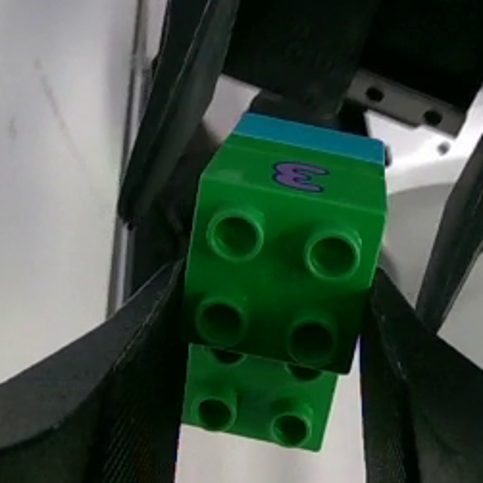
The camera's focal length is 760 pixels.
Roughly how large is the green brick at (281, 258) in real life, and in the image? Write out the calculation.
Real size ≈ 3.8 cm
Edges: (261, 357), (303, 150)
Apparent size = √((303 − 261)² + (357 − 150)²) = 211 px
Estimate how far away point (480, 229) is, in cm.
17.8
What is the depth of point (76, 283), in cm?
41.3
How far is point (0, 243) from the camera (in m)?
0.368
